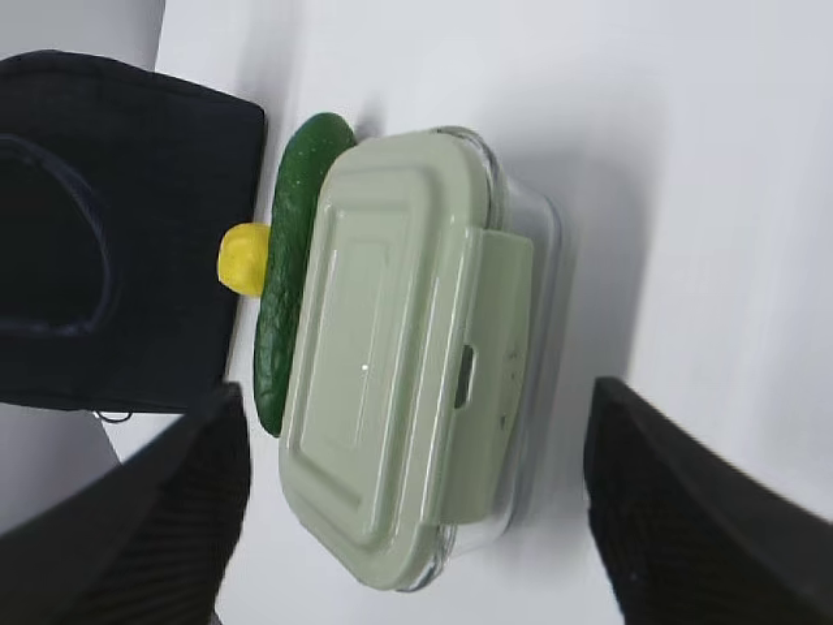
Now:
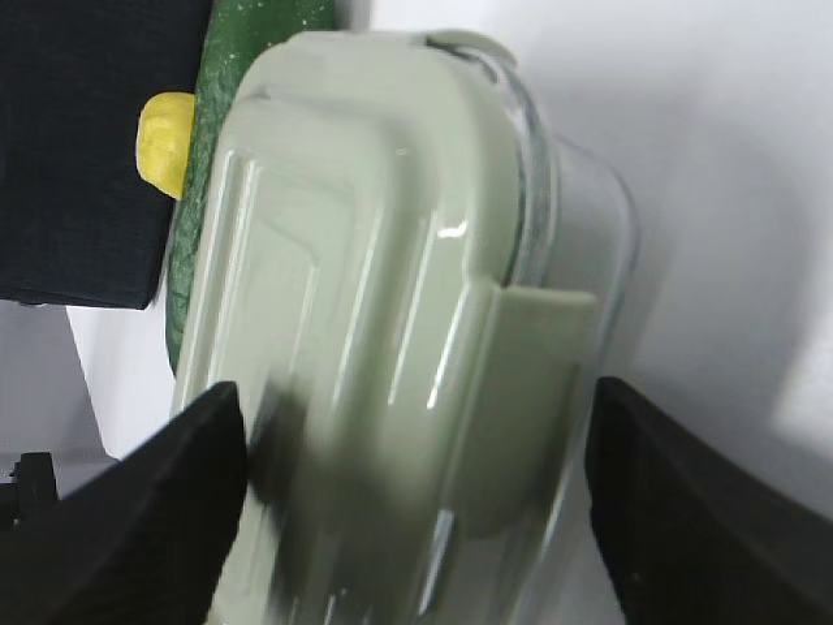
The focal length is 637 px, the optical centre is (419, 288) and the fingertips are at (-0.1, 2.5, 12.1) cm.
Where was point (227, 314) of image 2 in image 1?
[328, 290]
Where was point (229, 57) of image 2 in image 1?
[296, 183]
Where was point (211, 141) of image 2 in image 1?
[286, 236]
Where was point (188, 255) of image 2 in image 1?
[272, 318]
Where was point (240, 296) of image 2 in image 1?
[338, 282]
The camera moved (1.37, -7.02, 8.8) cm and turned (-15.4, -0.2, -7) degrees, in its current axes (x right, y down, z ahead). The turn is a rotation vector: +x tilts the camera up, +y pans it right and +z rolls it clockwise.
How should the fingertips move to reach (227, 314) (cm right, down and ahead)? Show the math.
Match in image 1: (328, 290)
Lens distortion: small
Corrected for the turn = (328, 290) rotated by (15.4, 0.2, 7) degrees = (338, 104)
Shift in y = 104 - 314 = -210 px
Pixels from centre = 104 - 288 = -184 px
Depth = (focal length * move down - pixels from centre * move ahead) / shift = (637 * (-7.02) - (-184) * 8.8) / (-210) = (-4471.74 - (-1619.2)) / (-210) = -2852.54 / (-210) = 13.6 cm
Right of the camera = (x - centre x) * depth / focal length = (227 - 419) * 13.6 / 637 = -4.1 cm
Down from the camera = (y - centre y) * depth / focal length = (314 - 288) * 13.6 / 637 = 0.6 cm
Offset = (right, down, depth) - fingertips = (-4.1, 0.6, 13.6) - (-0.1, 2.5, 12.1) = (-4.0, -1.9, 1.5) cm
If I closed now, would that point be between the fingertips? no
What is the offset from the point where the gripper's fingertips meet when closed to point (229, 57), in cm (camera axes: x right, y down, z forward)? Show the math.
Match in image 1: (296, 183)
Lens distortion: small
Corrected for the turn = (296, 183) rotated by (15.4, 0.2, 7) degrees = (313, -21)
Shift in x = 313 - 229 = 84 px
Pixels from centre = 313 - 419 = -106 px
Depth = (focal length * move right - pixels from centre * move ahead) / shift = (637 * 1.37 - (-106) * 8.8) / 84 = (872.69 - (-932.8)) / 84 = 1805.49 / 84 = 21.5 cm
Right of the camera = (x - centre x) * depth / focal length = (229 - 419) * 21.5 / 637 = -6.4 cm
Down from the camera = (y - centre y) * depth / focal length = (57 - 288) * 21.5 / 637 = -7.8 cm
Offset = (right, down, depth) - fingertips = (-6.4, -7.8, 21.5) - (-0.1, 2.5, 12.1) = (-6.3, -10.3, 9.4) cm
If I closed now, would that point be between the fingertips? no
